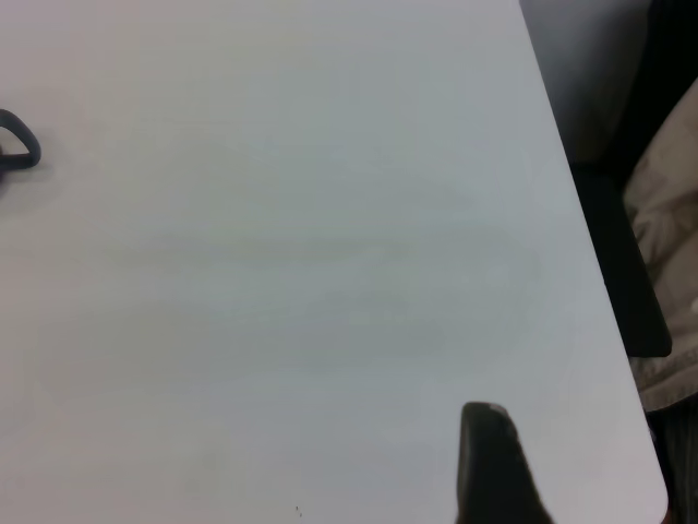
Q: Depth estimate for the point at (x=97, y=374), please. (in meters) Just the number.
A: 0.486
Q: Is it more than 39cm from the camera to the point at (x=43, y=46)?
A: yes
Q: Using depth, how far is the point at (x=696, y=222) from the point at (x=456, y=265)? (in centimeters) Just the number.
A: 37.7
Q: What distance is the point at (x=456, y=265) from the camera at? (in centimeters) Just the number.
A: 54.3
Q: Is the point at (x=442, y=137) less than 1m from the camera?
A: yes
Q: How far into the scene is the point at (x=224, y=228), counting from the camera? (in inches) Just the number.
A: 21.8
